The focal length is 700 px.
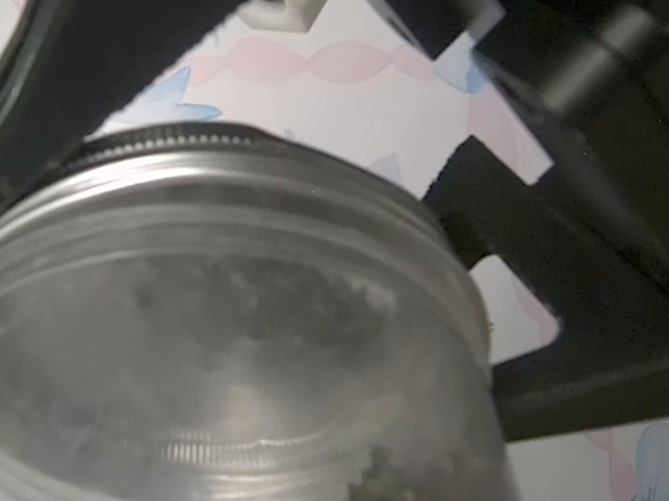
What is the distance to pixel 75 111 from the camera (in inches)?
2.77

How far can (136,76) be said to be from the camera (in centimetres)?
6.8

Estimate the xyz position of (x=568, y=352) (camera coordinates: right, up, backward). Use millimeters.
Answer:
(38, -15, -129)

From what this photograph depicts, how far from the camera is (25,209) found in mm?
79

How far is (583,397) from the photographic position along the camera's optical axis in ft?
0.410

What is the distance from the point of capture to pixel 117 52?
0.066 m

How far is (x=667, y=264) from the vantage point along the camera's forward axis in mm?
101

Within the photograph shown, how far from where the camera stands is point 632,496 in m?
0.638

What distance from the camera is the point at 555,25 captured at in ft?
0.292

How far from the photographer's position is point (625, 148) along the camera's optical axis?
3.42 inches
